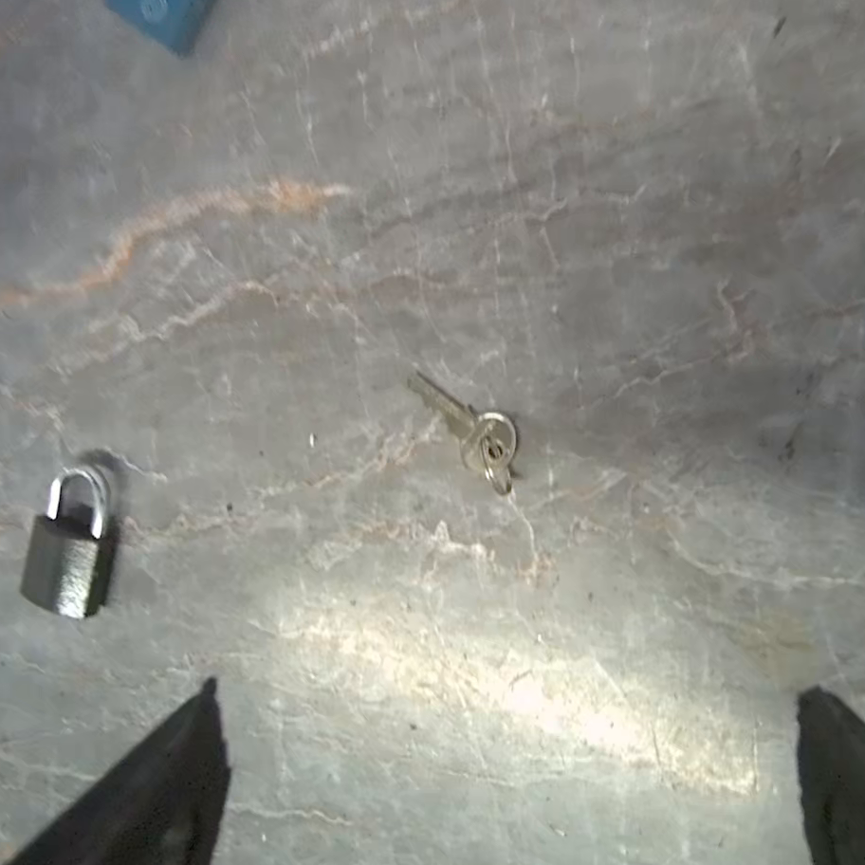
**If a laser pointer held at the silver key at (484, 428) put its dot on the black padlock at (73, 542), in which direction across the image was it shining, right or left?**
Left

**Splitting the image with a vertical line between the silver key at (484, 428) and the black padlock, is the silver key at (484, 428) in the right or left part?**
Right

